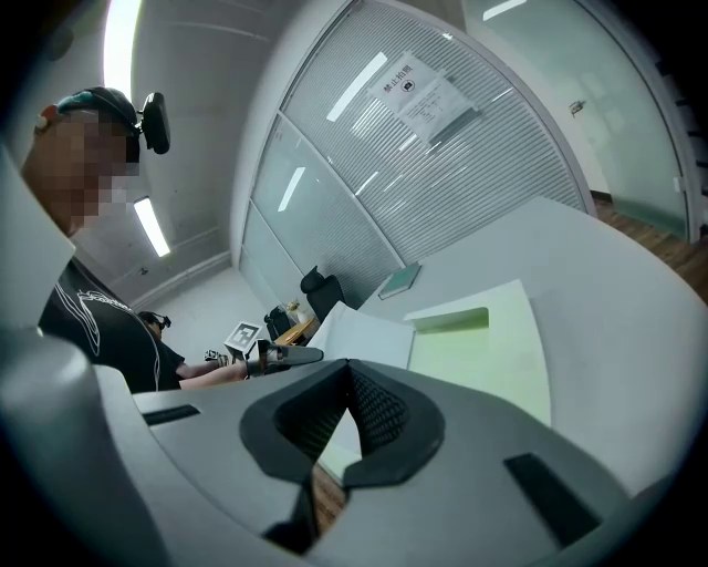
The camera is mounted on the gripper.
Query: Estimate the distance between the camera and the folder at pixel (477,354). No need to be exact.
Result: ~22cm.
